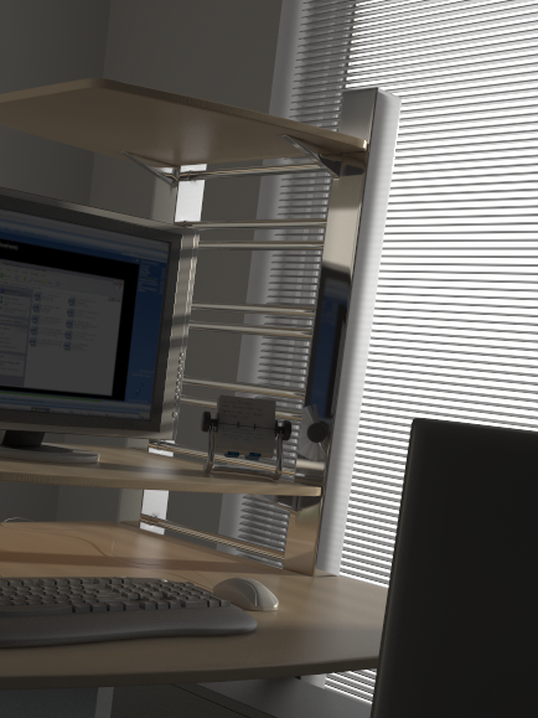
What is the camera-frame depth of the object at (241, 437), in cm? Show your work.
Edge pixels: (201, 429), (292, 429)
Real span parallel to the image plane ≈ 15.7 cm
Apparent span = 292 − 201 = 91 px
Focal length ≈ 1100 px
Depth = focal length × real span / apparent span = 1100 × 15.7 / 91 = 189.8 cm
